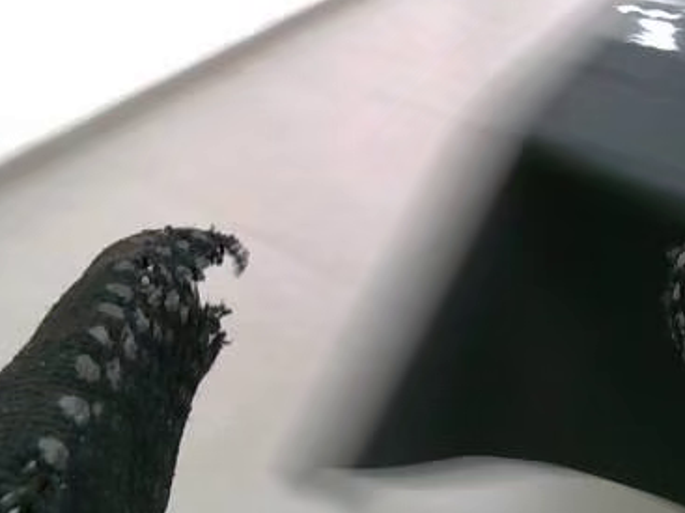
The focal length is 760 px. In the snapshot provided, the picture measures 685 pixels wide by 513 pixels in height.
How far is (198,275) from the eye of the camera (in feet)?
0.309

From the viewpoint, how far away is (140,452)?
7.5cm

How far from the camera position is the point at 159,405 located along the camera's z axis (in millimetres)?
80

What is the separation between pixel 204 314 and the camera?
9.5 cm

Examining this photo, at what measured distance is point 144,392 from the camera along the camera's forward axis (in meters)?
0.076

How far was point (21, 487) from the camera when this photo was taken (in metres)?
0.060

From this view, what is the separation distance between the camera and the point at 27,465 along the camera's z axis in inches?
2.43

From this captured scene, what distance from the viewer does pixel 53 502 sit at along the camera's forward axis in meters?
0.061

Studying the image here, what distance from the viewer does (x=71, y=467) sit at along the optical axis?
0.064 metres
